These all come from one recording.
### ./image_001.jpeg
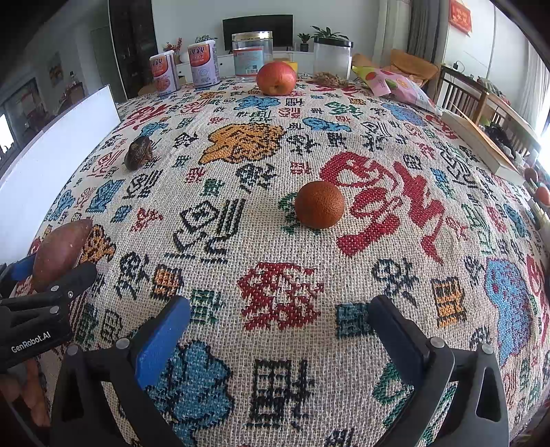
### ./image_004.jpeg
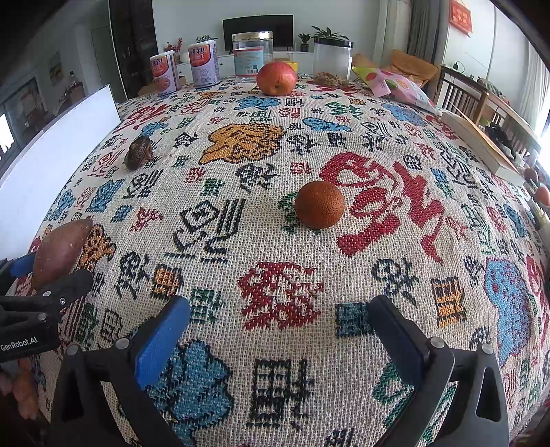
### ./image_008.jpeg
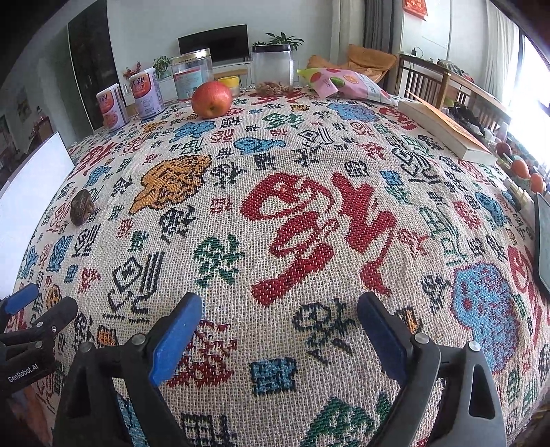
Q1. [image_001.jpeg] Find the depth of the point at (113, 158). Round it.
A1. Approximately 22 cm.

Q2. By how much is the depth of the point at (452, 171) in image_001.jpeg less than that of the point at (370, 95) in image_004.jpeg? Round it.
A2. 16 cm.

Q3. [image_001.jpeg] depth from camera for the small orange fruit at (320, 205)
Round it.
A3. Approximately 13 cm.

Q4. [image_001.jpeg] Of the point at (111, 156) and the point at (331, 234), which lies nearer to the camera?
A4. The point at (331, 234).

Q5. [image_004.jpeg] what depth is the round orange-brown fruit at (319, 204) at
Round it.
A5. Approximately 13 cm.

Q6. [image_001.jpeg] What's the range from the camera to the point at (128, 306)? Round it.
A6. Approximately 11 cm.

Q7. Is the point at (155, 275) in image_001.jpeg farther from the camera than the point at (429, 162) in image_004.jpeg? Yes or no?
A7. No.

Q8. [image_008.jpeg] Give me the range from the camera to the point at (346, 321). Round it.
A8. Approximately 11 cm.

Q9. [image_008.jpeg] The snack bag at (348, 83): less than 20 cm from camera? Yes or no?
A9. No.

